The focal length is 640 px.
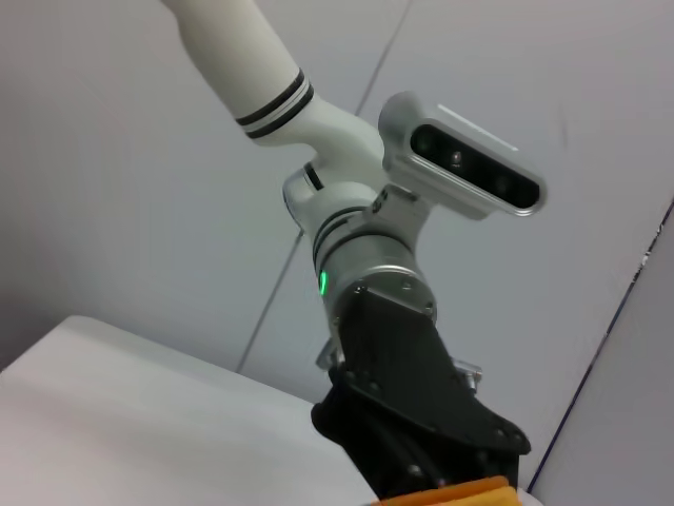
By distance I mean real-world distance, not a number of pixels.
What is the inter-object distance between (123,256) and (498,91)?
1.622 feet

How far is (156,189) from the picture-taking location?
747 millimetres

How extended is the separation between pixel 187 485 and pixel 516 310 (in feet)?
1.606

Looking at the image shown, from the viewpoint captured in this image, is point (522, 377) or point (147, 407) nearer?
point (147, 407)

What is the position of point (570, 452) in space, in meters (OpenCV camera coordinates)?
(0.295, 0.259, 0.840)

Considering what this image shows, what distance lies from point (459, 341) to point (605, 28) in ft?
1.400

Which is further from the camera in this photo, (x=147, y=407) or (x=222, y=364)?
(x=222, y=364)

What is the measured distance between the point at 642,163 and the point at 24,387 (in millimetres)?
748

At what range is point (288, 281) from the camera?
79.1 centimetres

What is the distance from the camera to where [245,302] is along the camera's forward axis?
2.570 ft

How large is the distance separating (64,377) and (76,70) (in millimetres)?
343

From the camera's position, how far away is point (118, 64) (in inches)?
28.19

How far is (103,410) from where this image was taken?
56.8 centimetres

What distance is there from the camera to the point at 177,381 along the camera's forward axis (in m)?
0.693

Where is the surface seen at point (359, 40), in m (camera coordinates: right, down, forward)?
(0.018, -0.254, 0.759)

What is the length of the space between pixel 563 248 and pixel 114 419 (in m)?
0.577

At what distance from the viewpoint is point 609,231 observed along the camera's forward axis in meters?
0.837

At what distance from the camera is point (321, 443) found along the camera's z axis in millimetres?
709

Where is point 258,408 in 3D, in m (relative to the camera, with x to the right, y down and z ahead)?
(-0.096, 0.174, 0.721)

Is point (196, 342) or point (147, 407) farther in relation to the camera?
point (196, 342)

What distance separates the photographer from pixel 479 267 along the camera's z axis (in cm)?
82.4
